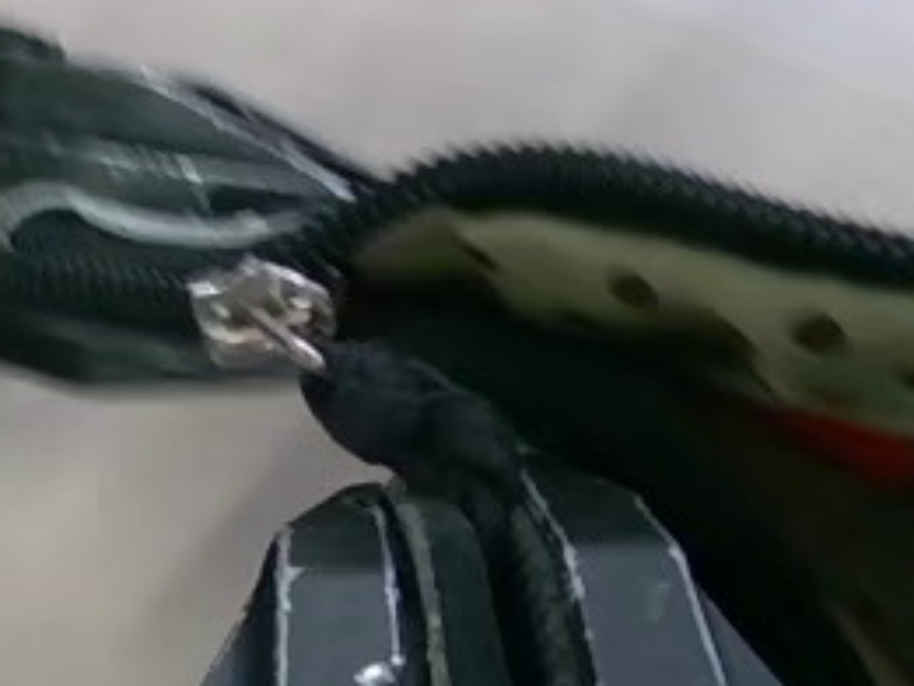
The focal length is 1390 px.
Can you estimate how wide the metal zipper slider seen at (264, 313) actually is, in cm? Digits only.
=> 1.3
